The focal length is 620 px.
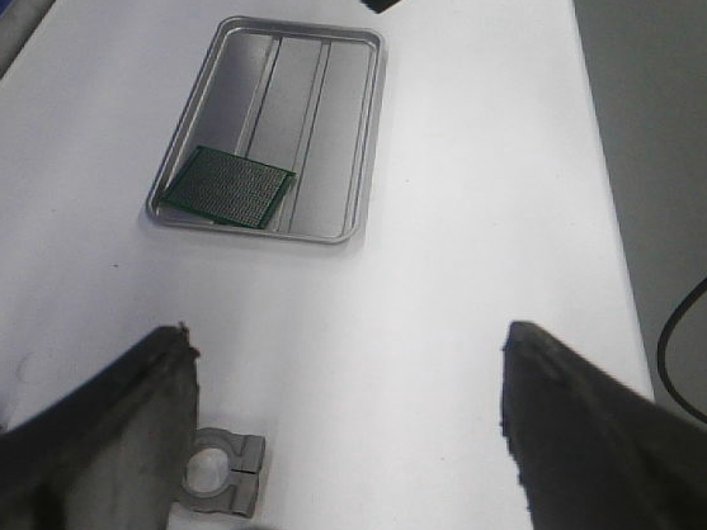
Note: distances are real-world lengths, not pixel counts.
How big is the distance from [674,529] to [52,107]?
51.5cm

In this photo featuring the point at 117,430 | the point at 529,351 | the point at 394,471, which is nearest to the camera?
the point at 117,430

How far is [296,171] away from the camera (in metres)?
0.452

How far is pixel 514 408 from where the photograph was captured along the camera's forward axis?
0.363ft

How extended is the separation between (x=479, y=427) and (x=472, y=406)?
12mm

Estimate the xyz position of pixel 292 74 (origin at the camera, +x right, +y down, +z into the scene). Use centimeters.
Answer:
(-5.1, -16.0, 51.3)

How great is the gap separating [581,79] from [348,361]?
12.90 inches

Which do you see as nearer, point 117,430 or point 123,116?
point 117,430

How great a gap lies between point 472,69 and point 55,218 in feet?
1.150

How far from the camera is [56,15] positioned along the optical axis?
1.792ft

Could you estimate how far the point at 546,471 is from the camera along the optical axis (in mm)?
99

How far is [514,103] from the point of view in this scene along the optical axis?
50.3 centimetres

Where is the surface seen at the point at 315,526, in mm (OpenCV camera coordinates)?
(-19, 130, 323)

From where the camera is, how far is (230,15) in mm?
559

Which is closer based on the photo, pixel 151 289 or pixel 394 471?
pixel 394 471

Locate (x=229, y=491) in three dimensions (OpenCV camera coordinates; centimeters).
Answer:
(-6.2, 11.2, 32.0)

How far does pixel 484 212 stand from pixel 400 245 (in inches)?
2.66

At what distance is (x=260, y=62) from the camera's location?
52.0 cm

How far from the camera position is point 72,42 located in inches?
20.74

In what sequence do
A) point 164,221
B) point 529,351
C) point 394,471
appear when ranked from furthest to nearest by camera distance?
point 164,221
point 394,471
point 529,351

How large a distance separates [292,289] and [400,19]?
0.304 meters

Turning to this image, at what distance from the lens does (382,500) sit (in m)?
0.331
